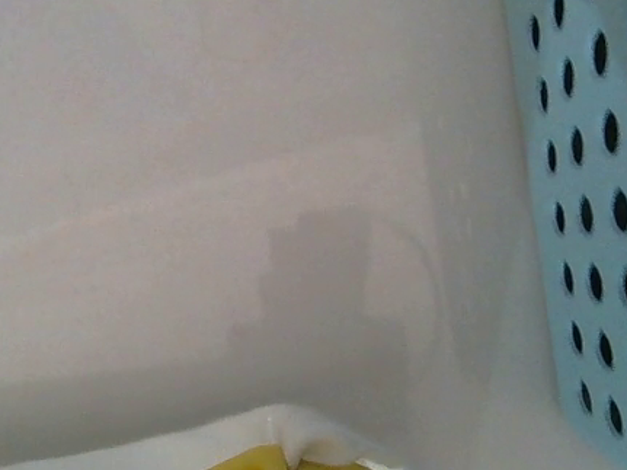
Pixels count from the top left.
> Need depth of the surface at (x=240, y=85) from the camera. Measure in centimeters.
16.5
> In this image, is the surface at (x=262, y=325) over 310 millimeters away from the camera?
no
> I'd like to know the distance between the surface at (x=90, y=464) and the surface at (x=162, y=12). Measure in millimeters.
134
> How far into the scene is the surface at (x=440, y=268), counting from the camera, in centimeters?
16.3
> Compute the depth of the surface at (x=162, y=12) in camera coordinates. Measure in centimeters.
16.6
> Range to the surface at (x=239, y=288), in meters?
0.163
